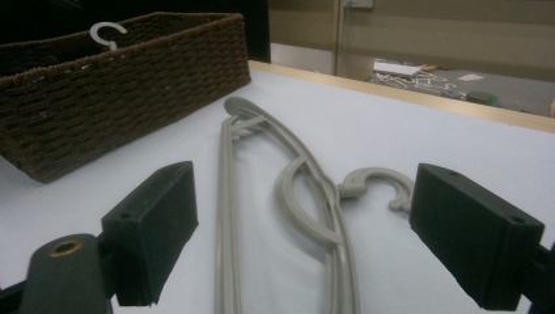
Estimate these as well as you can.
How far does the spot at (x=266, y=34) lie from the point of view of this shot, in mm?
Roughly 1146 mm.

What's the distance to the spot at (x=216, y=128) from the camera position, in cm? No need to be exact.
Roughly 42 cm.

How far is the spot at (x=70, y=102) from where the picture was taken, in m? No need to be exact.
Roughly 0.33 m.

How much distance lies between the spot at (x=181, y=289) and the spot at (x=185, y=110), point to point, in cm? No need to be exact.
Roughly 30 cm.

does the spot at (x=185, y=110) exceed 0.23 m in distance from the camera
Yes.

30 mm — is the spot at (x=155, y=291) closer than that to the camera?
No.

